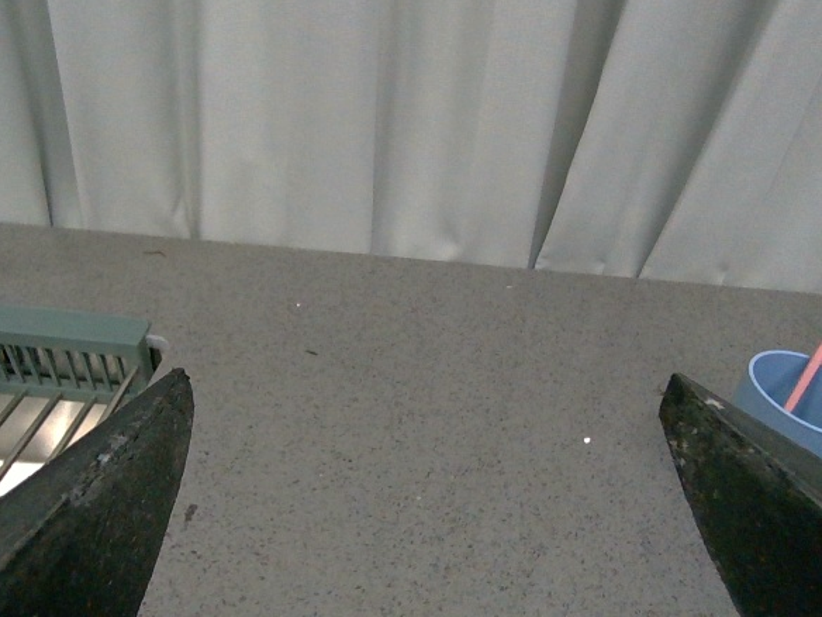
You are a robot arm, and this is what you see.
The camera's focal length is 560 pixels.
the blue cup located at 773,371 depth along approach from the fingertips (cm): 23.7
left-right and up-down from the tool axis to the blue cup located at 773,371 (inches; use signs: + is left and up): [-11.0, -7.1]
